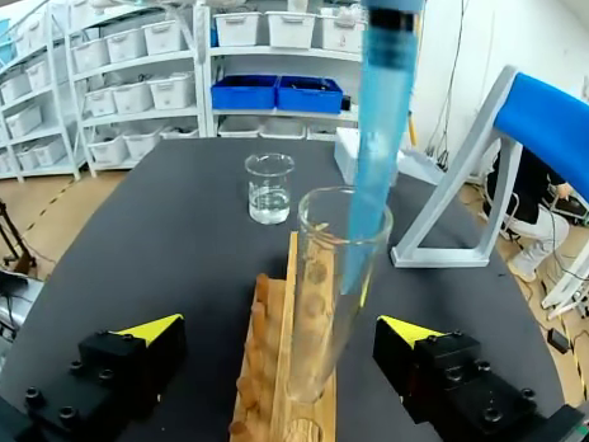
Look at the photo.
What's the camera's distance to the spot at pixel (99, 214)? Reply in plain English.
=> The z-distance from the camera to the spot at pixel (99, 214) is 36.8 cm.
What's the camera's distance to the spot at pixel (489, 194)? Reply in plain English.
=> The z-distance from the camera to the spot at pixel (489, 194) is 122.6 cm.
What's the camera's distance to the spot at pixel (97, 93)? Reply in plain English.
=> The z-distance from the camera to the spot at pixel (97, 93) is 151.1 cm.
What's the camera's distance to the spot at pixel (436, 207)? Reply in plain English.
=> The z-distance from the camera to the spot at pixel (436, 207) is 27.4 cm.
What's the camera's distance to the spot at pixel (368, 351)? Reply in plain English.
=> The z-distance from the camera to the spot at pixel (368, 351) is 23.3 cm.
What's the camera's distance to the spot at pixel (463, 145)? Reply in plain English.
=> The z-distance from the camera to the spot at pixel (463, 145) is 23.5 cm.
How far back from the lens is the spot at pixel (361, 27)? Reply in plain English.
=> The distance from the camera to the spot at pixel (361, 27) is 127.9 cm.
